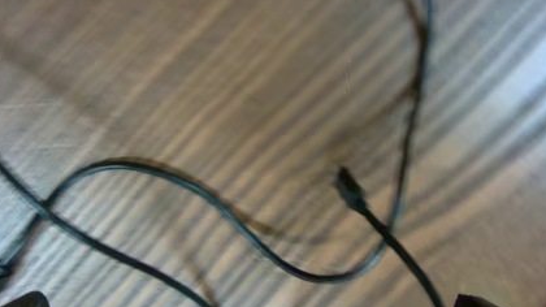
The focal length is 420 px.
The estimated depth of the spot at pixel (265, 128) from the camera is 17.6 centimetres.
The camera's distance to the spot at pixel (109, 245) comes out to 18.0 centimetres.
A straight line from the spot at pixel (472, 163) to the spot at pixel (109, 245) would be 16.3 centimetres long.
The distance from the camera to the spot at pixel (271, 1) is 16.6 centimetres.
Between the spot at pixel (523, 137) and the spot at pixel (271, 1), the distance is 12.4 centimetres.
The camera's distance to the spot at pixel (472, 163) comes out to 18.8 centimetres.
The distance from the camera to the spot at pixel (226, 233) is 18.4 centimetres.
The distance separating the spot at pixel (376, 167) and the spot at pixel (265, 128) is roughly 5.1 centimetres.
